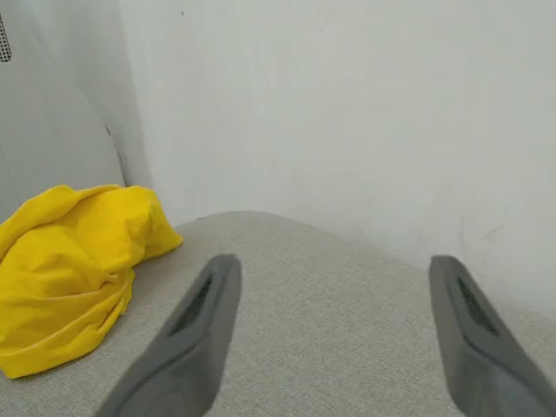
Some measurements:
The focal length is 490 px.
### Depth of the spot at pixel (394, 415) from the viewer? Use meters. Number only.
0.289

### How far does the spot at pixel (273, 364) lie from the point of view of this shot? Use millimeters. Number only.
340

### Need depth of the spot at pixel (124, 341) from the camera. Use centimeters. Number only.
38.1

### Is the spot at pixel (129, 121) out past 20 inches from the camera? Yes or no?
yes

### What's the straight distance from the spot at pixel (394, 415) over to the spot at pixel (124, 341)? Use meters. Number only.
0.206

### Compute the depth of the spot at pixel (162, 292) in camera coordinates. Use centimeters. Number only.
44.1

